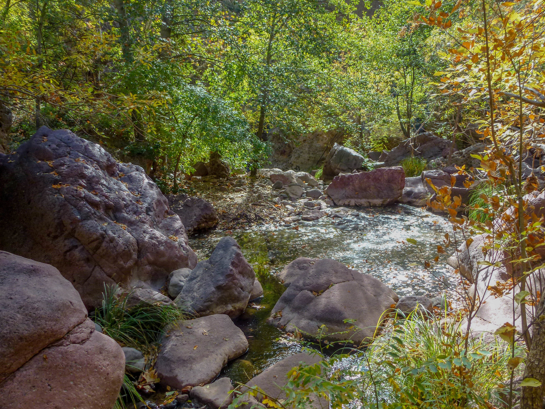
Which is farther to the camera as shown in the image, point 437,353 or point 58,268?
point 58,268

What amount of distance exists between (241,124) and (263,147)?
1.21 meters

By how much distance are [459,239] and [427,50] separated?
8.82 meters

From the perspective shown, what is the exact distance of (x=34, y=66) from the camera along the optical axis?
5.03 metres

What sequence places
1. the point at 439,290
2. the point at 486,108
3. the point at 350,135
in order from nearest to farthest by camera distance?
the point at 486,108 < the point at 439,290 < the point at 350,135

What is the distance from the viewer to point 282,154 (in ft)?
65.5

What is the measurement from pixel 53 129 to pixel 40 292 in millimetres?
4952

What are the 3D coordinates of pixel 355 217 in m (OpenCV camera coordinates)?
(2.10, 0.32, 9.17)

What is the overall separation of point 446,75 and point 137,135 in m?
8.07

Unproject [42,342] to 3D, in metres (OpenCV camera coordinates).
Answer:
(-1.46, 0.88, 2.30)

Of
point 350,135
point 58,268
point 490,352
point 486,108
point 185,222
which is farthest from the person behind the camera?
point 350,135

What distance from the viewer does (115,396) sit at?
2508mm

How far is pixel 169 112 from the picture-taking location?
823 cm

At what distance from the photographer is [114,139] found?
8.97 m

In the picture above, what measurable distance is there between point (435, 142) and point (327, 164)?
4.19 meters

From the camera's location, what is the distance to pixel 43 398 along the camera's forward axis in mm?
2149

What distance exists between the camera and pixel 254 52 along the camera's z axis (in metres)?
11.3

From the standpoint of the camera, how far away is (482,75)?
8.56 ft

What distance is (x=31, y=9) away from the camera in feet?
26.7

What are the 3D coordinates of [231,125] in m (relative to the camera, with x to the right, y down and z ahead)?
(-0.99, -1.89, 8.70)

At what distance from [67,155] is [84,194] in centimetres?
73

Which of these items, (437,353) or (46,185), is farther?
(46,185)

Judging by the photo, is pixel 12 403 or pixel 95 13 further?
pixel 95 13
